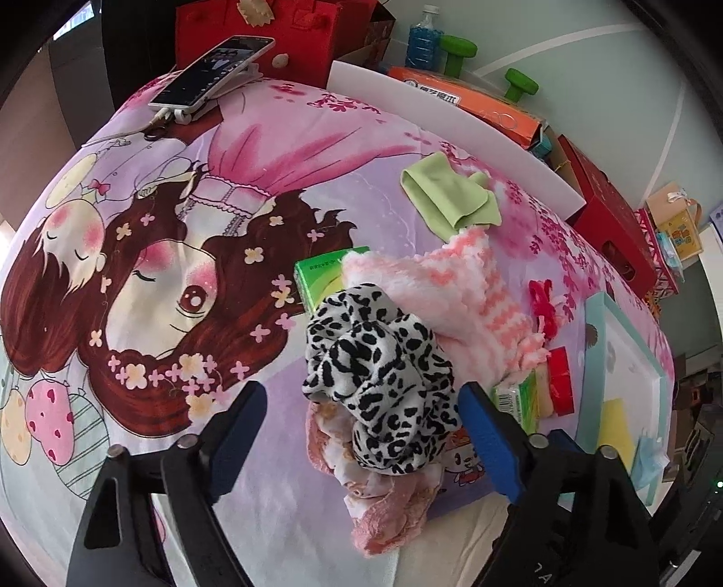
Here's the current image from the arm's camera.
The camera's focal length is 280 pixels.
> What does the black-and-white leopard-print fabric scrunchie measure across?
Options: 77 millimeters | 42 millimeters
42 millimeters
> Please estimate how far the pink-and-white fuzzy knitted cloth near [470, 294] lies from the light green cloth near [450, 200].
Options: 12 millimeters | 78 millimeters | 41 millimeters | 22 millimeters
78 millimeters
